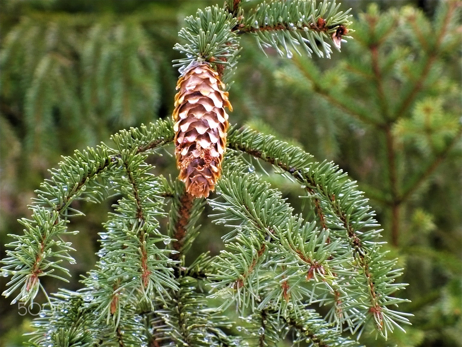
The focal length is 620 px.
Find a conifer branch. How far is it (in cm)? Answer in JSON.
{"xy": [333, 205], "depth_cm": 40.5}
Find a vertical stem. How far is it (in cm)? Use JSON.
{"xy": [393, 185], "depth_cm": 82.4}
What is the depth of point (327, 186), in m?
0.411
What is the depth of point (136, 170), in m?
0.401
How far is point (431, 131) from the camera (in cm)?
74.8
